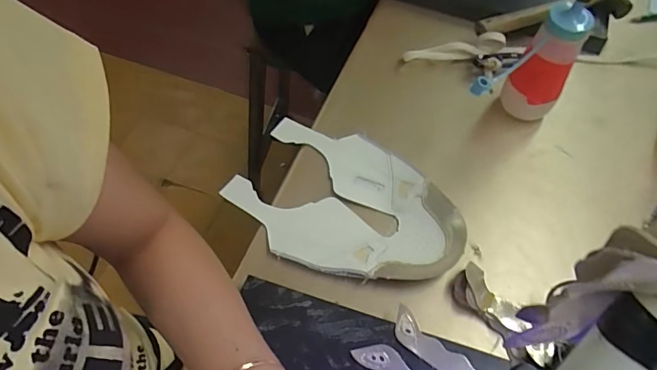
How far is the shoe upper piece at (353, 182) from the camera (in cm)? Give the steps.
Edges: (232, 177), (459, 260)
Physical span ≈ 26.3 cm
Span in the image = √((459 − 232)² + (260 − 177)²) = 242 px
Focal length ≈ 440 px
Distance from the camera = focal length × physical span / span in the image = 440 × 26.3 / 242 = 47.8 cm
